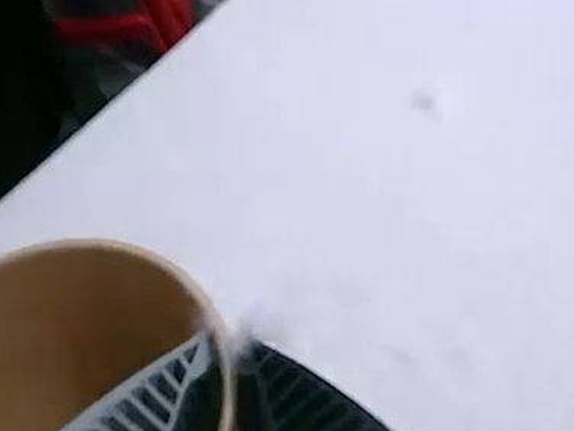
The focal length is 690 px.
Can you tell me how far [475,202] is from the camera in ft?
1.002

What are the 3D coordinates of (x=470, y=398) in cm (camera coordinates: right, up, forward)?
(7.1, -7.0, 27.4)

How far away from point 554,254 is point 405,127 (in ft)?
0.278

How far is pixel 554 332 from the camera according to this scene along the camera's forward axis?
280mm

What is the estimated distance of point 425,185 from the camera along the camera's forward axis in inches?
12.24

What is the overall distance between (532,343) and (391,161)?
3.80 inches

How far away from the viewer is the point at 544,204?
0.301 m

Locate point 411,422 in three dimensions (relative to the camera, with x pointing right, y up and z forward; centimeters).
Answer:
(4.8, -8.0, 27.3)

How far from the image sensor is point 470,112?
32.3 cm

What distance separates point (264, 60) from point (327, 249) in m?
0.106

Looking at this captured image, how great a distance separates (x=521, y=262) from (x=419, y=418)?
7.7 centimetres

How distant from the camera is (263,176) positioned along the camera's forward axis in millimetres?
322

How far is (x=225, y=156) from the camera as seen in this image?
12.93 inches

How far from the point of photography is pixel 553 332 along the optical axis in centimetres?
28.0

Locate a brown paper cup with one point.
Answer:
(5, 372)
